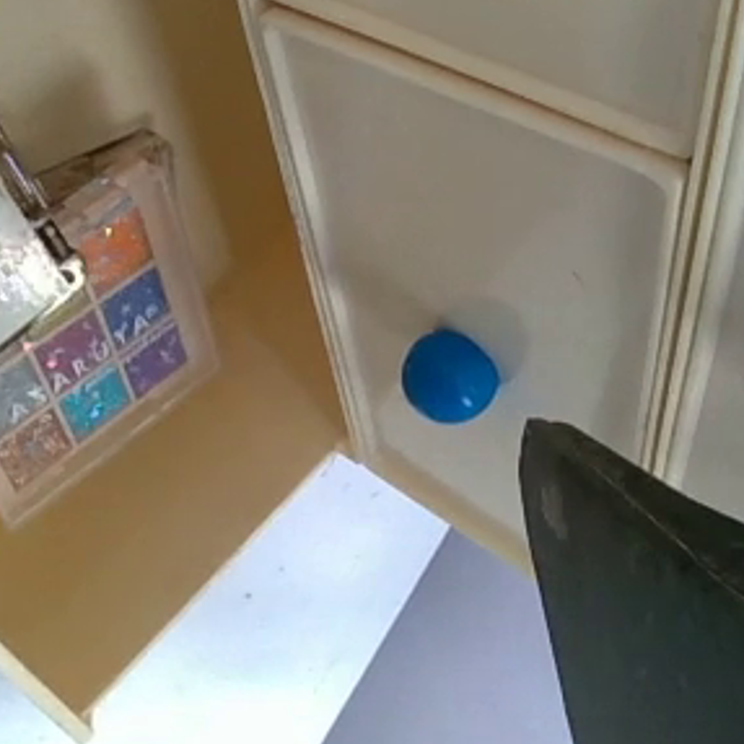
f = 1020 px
Query: The glitter palette: which way does the blue knob have to move to get there, right or left?
Result: Left.
Query: Given a maximum jaw aperture of 40 mm, is the blue knob too wide to be grasped between the jaws?
Result: No.
